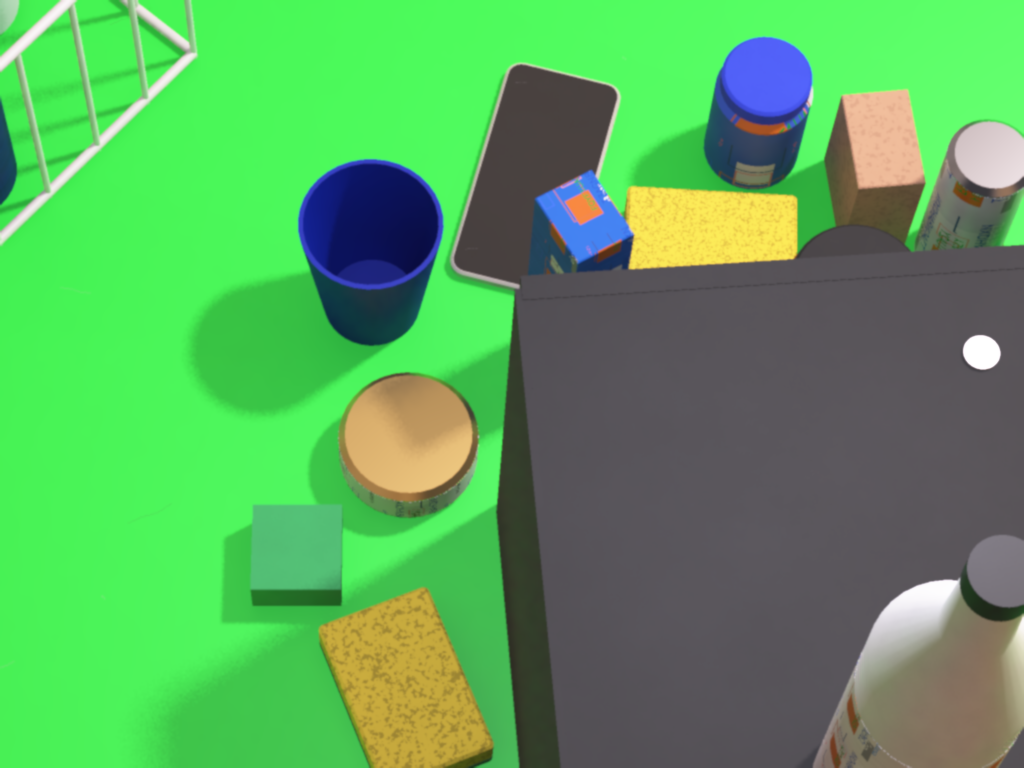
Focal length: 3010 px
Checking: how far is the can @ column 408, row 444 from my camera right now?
Its depth is about 1.81 metres.
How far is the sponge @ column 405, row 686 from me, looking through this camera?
It's about 1.76 metres away.
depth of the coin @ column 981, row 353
The depth is 1.54 metres.
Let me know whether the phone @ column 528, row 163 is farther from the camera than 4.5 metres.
No.
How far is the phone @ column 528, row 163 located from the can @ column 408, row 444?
It comes to 0.22 metres.
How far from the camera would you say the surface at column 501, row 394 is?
1.87 metres, roughly.
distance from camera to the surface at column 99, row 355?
Its depth is about 1.87 metres.
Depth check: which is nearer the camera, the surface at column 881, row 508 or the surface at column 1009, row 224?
The closer one is the surface at column 881, row 508.
